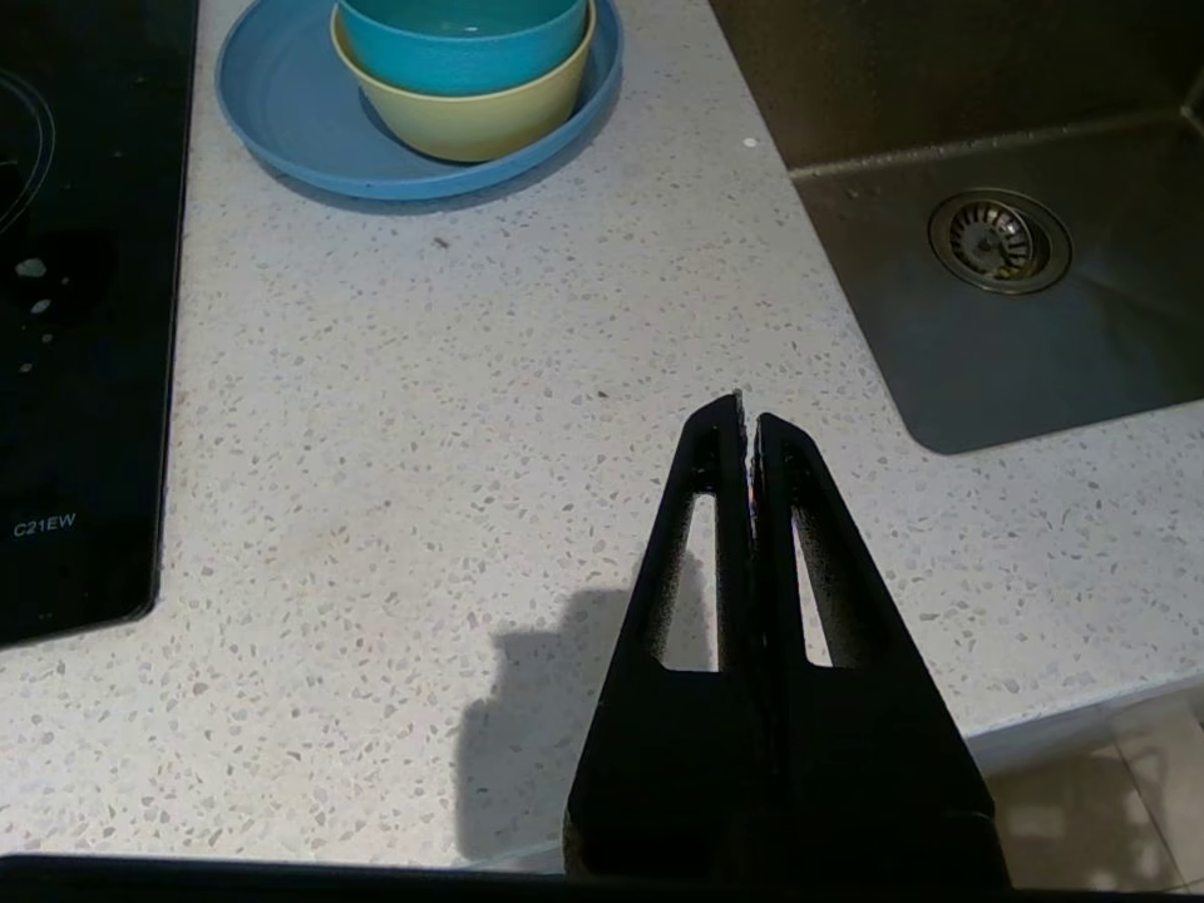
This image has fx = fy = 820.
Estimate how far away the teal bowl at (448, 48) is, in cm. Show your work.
True span ≈ 9.7 cm
Edge pixels: (351, 48), (576, 48)
Span in the image = 576 - 351 = 225 px
Depth = focal length × true span / span in the image = 820 × 9.7 / 225 = 35.4 cm
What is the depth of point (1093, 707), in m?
0.28
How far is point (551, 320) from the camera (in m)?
0.36
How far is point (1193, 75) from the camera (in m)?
0.73
